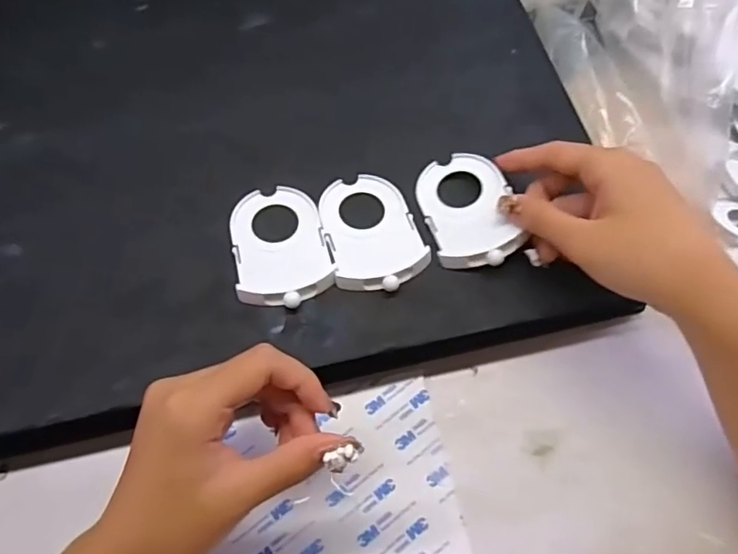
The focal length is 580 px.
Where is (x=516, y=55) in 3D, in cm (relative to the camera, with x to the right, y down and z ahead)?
(11.0, -16.6, 43.2)

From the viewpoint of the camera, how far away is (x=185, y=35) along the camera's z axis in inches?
16.37

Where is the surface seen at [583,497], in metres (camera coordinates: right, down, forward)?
(0.125, 0.128, 0.334)

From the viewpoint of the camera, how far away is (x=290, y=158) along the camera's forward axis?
14.97 inches

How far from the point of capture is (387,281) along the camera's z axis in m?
0.34

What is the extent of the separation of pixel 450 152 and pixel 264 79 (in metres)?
0.14

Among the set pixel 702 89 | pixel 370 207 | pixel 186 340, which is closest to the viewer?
pixel 186 340

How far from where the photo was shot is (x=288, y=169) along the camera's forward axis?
0.38 metres

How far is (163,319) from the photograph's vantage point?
1.107 feet

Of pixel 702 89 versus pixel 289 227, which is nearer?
pixel 289 227

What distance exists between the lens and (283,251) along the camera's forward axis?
1.140ft

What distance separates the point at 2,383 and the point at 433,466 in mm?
251

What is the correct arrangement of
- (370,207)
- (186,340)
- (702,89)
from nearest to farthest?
(186,340), (370,207), (702,89)

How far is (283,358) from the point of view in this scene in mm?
263

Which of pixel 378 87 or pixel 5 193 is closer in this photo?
pixel 5 193

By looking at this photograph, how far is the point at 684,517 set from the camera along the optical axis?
1.063ft

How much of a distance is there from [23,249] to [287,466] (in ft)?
0.76

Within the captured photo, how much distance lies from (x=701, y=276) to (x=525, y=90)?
19.9 centimetres

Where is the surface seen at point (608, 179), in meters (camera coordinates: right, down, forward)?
(0.126, -0.052, 0.303)

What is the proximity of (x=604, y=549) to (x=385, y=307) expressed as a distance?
0.18 metres

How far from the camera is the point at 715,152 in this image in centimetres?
39.8

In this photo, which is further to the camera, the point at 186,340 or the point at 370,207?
the point at 370,207

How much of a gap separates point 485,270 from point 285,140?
158 mm
